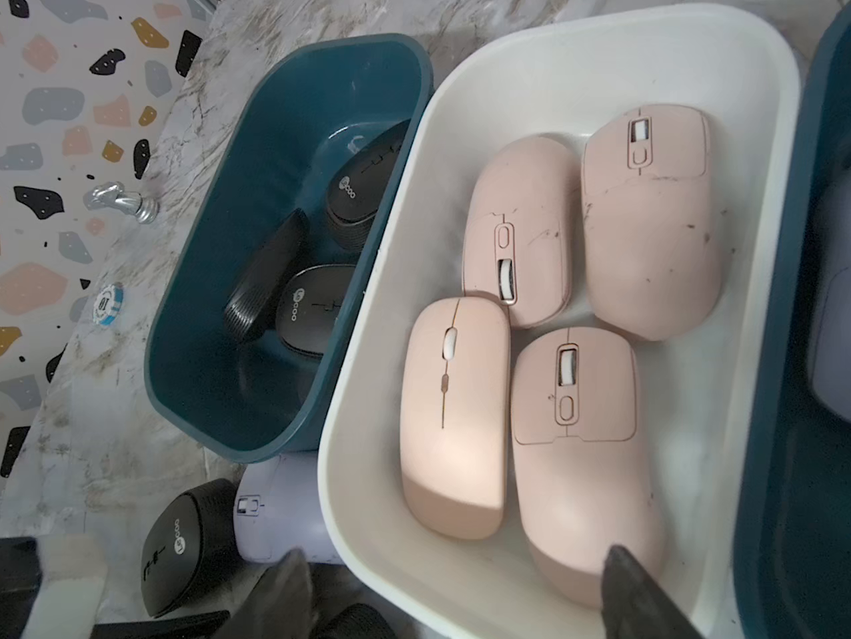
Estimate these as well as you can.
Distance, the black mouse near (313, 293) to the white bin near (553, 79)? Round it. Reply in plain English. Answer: Measured in 3D, the distance from the black mouse near (313, 293) to the white bin near (553, 79) is 18 centimetres.
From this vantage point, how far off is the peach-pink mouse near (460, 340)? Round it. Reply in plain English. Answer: Looking through the camera, the peach-pink mouse near (460, 340) is about 22 centimetres away.
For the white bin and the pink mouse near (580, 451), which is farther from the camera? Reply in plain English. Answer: For the white bin versus the pink mouse near (580, 451), the deeper object is the white bin.
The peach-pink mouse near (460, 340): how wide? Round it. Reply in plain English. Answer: The peach-pink mouse near (460, 340) measures 5 centimetres across.
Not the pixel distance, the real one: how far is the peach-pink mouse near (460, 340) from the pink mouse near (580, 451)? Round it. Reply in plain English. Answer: A string stretched from the peach-pink mouse near (460, 340) to the pink mouse near (580, 451) would measure 7 centimetres.
